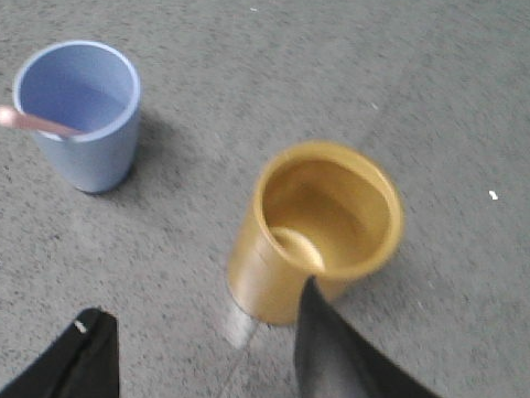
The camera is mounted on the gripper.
**Question:** Edge to edge, how wide is the blue cup at (78,84), in mm? Tell me briefly.
**Answer:** 75 mm

**Question:** Actual length of the blue cup at (78,84), please. [mm] Tell me briefly.
**Answer:** Maybe 108 mm.

